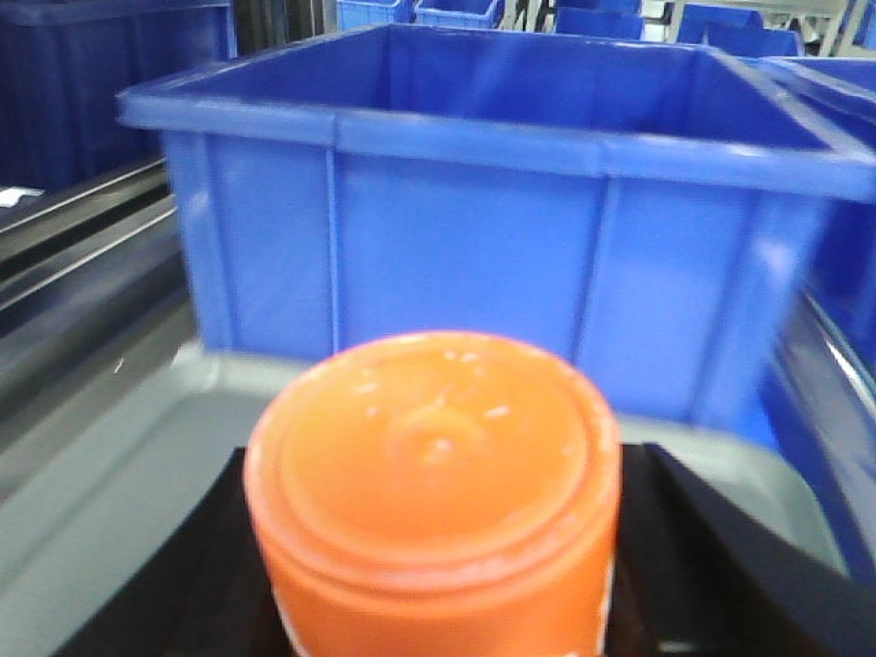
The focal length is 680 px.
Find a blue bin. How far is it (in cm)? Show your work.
Position in the image: (612, 204)
Edges: (166, 153), (807, 252)
Size in the image = √((807 − 166)² + (252 − 153)²) = 649 px
Real size ≈ 32.2 cm
Distance from the camera = focal length × real size ÷ size in the image = 680 × 32.2 ÷ 649 = 33.7 cm
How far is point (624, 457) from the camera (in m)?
0.103
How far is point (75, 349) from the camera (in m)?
0.425
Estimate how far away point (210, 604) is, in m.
0.077
